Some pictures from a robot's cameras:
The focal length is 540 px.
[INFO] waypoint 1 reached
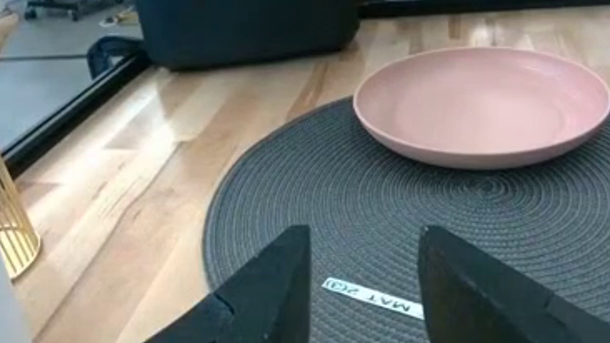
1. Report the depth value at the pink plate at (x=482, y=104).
44.7 cm
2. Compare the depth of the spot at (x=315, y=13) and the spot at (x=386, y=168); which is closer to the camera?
the spot at (x=386, y=168)
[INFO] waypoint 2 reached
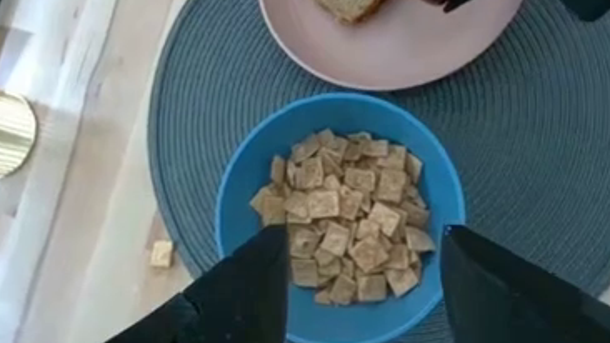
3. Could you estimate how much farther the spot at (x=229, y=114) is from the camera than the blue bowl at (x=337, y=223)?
7.8 cm
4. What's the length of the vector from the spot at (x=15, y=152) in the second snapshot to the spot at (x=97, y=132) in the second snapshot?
7.8 cm
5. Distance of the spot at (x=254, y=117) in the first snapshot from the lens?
50.0 cm
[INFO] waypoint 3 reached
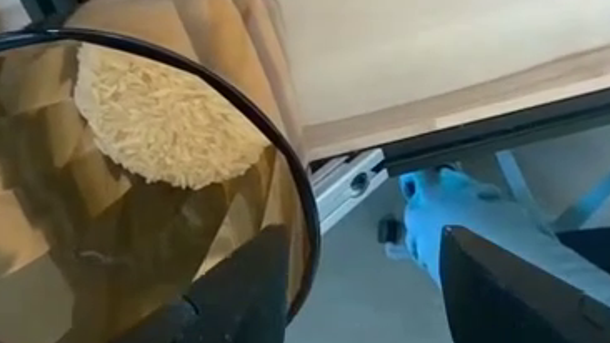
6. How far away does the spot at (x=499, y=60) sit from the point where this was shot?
25.8 cm
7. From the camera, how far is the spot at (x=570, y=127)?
27.5 cm
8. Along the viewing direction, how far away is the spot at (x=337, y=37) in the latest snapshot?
25.5 cm
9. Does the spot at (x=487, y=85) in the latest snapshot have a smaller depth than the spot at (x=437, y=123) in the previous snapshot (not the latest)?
yes
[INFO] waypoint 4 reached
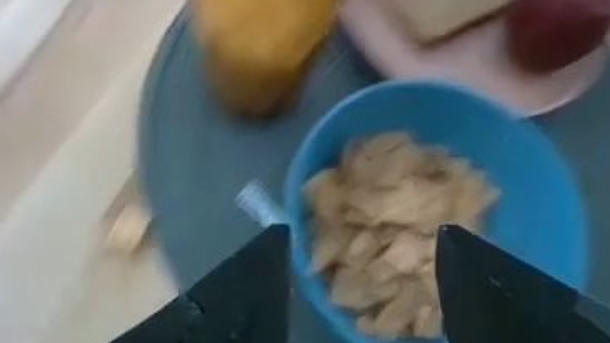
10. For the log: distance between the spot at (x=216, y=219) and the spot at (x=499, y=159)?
16.6 cm
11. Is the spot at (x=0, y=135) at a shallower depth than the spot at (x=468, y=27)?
yes
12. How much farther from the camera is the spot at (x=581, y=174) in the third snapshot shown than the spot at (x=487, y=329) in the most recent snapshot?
102.2 cm
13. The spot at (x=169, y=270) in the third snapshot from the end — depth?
42.3 cm
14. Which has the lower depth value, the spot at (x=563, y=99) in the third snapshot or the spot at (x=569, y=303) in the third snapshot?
the spot at (x=569, y=303) in the third snapshot
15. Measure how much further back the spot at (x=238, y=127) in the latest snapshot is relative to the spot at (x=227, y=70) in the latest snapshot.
5.2 cm
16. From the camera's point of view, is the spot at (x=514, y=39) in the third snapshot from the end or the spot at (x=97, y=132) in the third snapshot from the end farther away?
the spot at (x=97, y=132) in the third snapshot from the end
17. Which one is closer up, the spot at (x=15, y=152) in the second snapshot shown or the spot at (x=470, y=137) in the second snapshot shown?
the spot at (x=470, y=137) in the second snapshot shown
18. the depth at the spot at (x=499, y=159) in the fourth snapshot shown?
30.6 cm
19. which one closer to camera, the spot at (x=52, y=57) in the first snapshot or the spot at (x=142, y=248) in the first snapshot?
the spot at (x=142, y=248) in the first snapshot
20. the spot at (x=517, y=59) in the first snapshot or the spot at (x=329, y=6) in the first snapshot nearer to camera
the spot at (x=517, y=59) in the first snapshot
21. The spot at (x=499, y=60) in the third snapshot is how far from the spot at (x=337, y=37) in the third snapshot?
8.0 cm
